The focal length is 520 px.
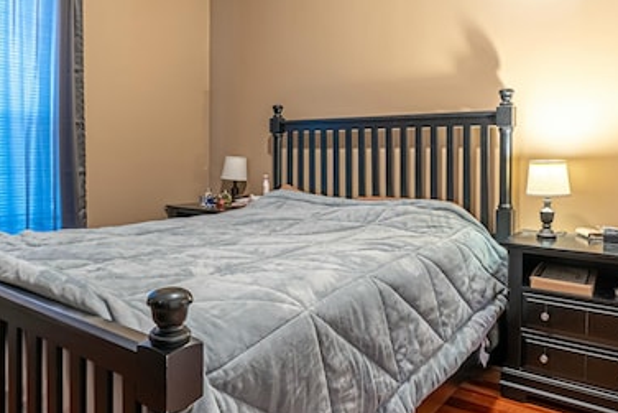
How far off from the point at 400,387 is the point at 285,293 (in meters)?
0.54

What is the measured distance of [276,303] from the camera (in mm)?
1258

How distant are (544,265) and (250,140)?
2.37 metres

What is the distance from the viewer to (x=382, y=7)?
326cm

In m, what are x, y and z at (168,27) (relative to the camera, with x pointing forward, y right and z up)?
(3.91, -1.05, 1.35)

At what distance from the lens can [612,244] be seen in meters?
2.18

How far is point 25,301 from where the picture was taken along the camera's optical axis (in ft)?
3.91

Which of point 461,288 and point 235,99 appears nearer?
point 461,288

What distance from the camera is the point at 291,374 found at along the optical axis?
1.16 metres

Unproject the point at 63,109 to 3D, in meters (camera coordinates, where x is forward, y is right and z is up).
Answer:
(3.22, -1.51, 0.60)

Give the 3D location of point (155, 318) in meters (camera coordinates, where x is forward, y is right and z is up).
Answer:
(0.83, -0.24, -0.18)

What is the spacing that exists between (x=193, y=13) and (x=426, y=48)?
6.54ft

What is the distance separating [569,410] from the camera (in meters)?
2.22

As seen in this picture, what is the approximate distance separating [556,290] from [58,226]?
9.20ft

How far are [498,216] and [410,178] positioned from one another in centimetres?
66

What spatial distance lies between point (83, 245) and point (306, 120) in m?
1.97

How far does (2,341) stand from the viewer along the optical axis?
135cm

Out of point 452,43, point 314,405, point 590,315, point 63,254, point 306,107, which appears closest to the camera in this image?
point 314,405

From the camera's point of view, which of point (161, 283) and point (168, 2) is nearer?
point (161, 283)

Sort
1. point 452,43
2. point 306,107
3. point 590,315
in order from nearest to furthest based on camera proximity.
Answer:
point 590,315
point 452,43
point 306,107

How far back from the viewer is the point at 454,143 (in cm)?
293

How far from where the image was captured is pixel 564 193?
7.75ft

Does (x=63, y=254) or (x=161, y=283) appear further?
(x=63, y=254)
